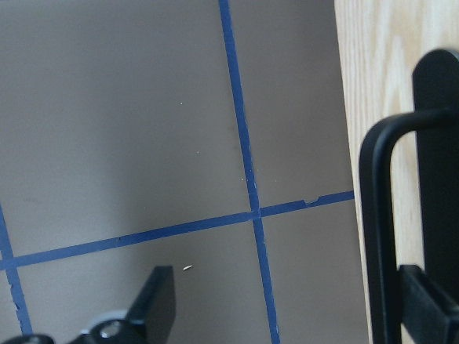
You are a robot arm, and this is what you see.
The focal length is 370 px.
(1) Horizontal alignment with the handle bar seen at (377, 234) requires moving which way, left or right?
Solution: Going by the photo, right.
